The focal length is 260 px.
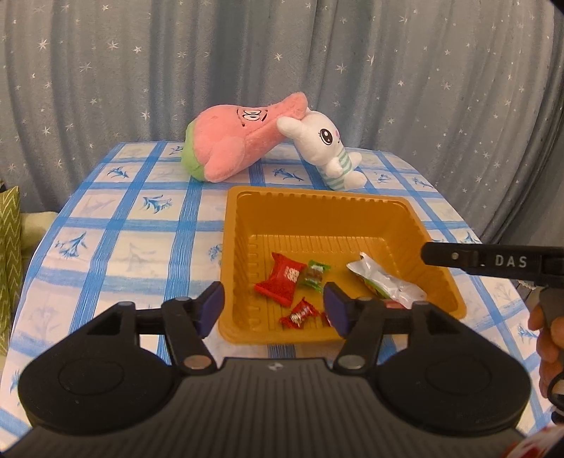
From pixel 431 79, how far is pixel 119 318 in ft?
2.921

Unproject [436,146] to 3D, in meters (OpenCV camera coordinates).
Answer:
(0.546, -0.260, 0.742)

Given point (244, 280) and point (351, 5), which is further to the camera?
point (351, 5)

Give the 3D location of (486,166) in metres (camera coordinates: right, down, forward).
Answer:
(0.898, -0.238, 0.829)

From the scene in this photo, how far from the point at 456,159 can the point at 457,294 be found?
89.2cm

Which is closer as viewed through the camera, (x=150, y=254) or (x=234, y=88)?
(x=150, y=254)

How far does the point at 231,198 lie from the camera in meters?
0.324

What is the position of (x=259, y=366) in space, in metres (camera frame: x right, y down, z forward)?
(-0.004, 0.036, 0.058)

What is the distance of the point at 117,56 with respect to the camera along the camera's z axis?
1.511 feet

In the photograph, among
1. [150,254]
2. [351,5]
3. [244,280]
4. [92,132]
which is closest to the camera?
[244,280]

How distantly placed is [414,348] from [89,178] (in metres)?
0.581

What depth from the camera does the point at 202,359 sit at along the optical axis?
0.200 feet

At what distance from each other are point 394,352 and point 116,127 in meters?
0.773

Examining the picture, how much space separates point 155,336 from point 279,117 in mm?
363

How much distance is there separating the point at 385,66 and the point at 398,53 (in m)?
0.062

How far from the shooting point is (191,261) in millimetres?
323

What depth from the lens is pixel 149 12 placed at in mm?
408

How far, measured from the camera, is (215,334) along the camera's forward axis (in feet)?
0.835

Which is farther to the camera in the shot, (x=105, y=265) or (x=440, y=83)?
(x=440, y=83)

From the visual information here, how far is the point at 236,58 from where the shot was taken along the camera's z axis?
59.4cm

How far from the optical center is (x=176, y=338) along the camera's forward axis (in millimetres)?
69

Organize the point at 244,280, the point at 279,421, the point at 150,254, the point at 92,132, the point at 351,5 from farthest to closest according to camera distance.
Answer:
1. the point at 92,132
2. the point at 351,5
3. the point at 150,254
4. the point at 244,280
5. the point at 279,421

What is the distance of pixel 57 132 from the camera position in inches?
20.73
